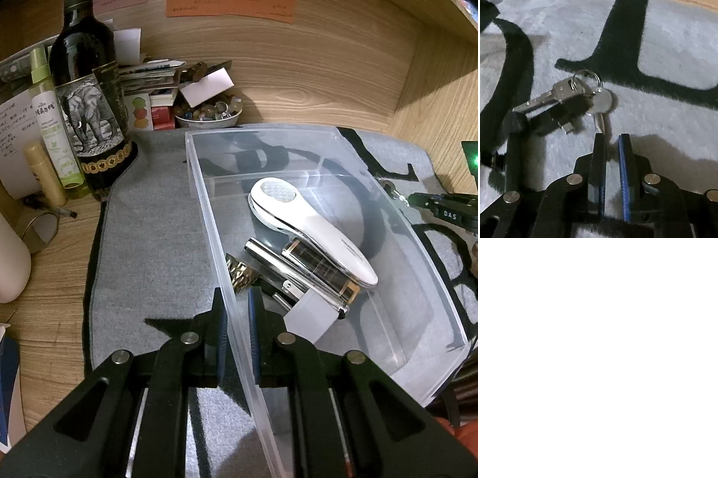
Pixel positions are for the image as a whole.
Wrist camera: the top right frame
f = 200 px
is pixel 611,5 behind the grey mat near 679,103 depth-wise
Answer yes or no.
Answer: Yes
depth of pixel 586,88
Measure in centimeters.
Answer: 16 cm
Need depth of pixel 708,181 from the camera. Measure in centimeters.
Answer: 12 cm
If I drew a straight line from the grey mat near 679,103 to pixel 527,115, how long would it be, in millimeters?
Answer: 122 mm
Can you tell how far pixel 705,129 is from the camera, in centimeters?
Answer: 14 cm
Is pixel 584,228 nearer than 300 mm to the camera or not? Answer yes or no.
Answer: Yes
